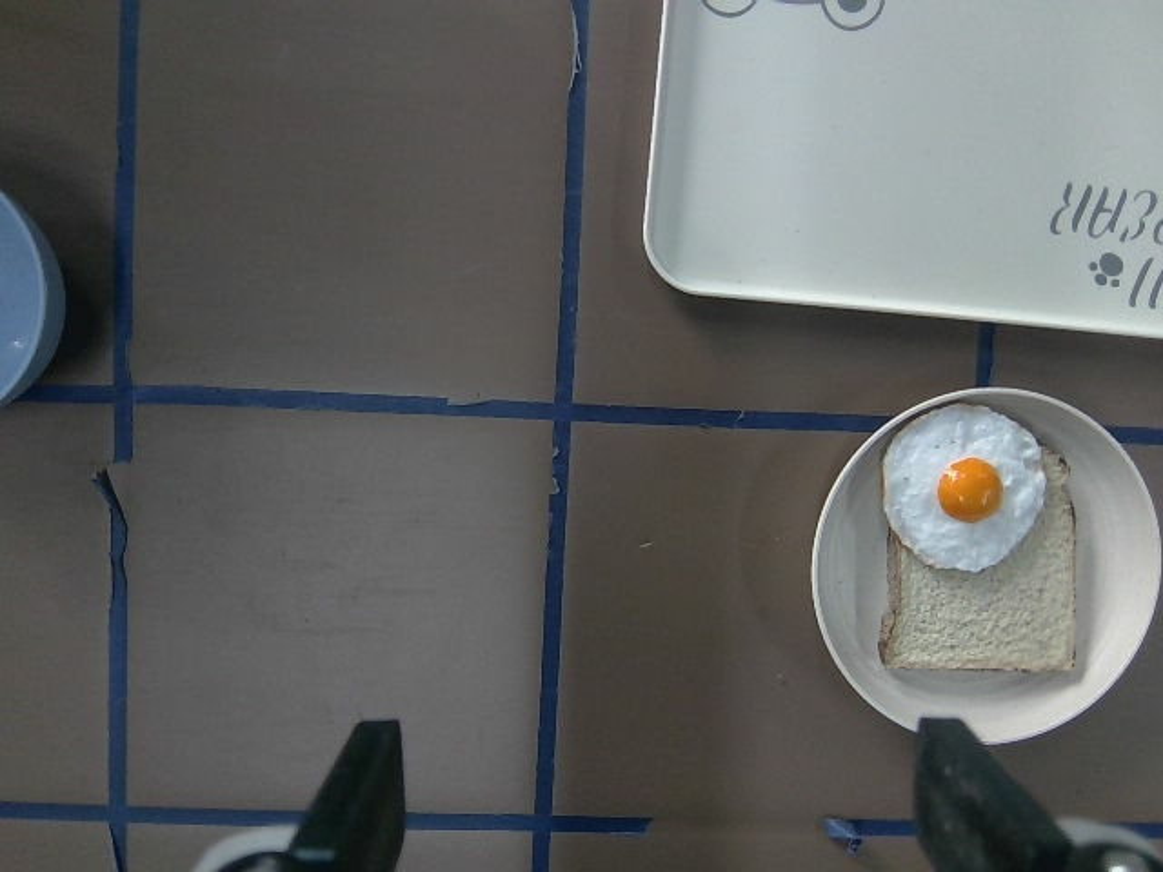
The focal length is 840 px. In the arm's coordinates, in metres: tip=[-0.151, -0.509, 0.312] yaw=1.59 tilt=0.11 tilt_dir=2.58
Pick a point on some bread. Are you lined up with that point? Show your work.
Bread: at (1003, 616)
Spot straight below the gripper: (579, 530)
Offset right in the picture ≈ 0.235 m
Offset up in the picture ≈ -0.053 m
Picture right, in the arm's axes = (cos(yaw), sin(yaw)) = (cos(1.59), sin(1.59)) = (-0.019, 1.000)
Picture up, in the arm's axes = (-sin(yaw), cos(yaw)) = (-1.000, -0.019)
Move = offset right · picture right + offset up · picture up = 0.235 · (-0.019, 1.000) + (-0.053) · (-1.000, -0.019) = (0.049, 0.236) m
Goal = tip + move = (-0.151, -0.509) + (0.049, 0.236) = (-0.102, -0.273) m
Length of the move = √(0.049² + 0.236²) = 0.241 m
Lined up (within 0.02 m)? 0.241 ≥ 0.02, so no
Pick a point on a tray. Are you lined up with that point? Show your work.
Tray: at (947, 158)
Spot straight below the gripper: (579, 530)
Offset right in the picture ≈ 0.210 m
Offset up in the picture ≈ 0.205 m
Picture right, in the arm's axes = (cos(yaw), sin(yaw)) = (cos(1.59), sin(1.59)) = (-0.019, 1.000)
Picture up, in the arm's axes = (-sin(yaw), cos(yaw)) = (-1.000, -0.019)
Move = offset right · picture right + offset up · picture up = 0.210 · (-0.019, 1.000) + 0.205 · (-1.000, -0.019) = (-0.209, 0.206) m
Goal = tip + move = (-0.151, -0.509) + (-0.209, 0.206) = (-0.360, -0.303) m
Length of the move = √((-0.209)² + 0.206²) = 0.293 m
Lined up (within 0.02 m)? 0.293 ≥ 0.02, so no
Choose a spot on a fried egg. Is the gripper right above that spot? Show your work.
Fried egg: at (964, 464)
Spot straight below the gripper: (579, 530)
Offset right in the picture ≈ 0.206 m
Offset up in the picture ≈ 0.034 m
Picture right, in the arm's axes = (cos(yaw), sin(yaw)) = (cos(1.59), sin(1.59)) = (-0.019, 1.000)
Picture up, in the arm's axes = (-sin(yaw), cos(yaw)) = (-1.000, -0.019)
Move = offset right · picture right + offset up · picture up = 0.206 · (-0.019, 1.000) + 0.034 · (-1.000, -0.019) = (-0.038, 0.205) m
Goal = tip + move = (-0.151, -0.509) + (-0.038, 0.205) = (-0.189, -0.304) m
Length of the move = √((-0.038)² + 0.205²) = 0.208 m
Lined up (within 0.02 m)? 0.208 ≥ 0.02, so no
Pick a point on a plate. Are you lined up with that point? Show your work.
Plate: at (1007, 707)
Spot straight below the gripper: (579, 530)
Offset right in the picture ≈ 0.241 m
Offset up in the picture ≈ -0.107 m
Picture right, in the arm's axes = (cos(yaw), sin(yaw)) = (cos(1.59), sin(1.59)) = (-0.019, 1.000)
Picture up, in the arm's axes = (-sin(yaw), cos(yaw)) = (-1.000, -0.019)
Move = offset right · picture right + offset up · picture up = 0.241 · (-0.019, 1.000) + (-0.107) · (-1.000, -0.019) = (0.102, 0.243) m
Goal = tip + move = (-0.151, -0.509) + (0.102, 0.243) = (-0.049, -0.266) m
Length of the move = √(0.102² + 0.243²) = 0.264 m
Lined up (within 0.02 m)? 0.264 ≥ 0.02, so no
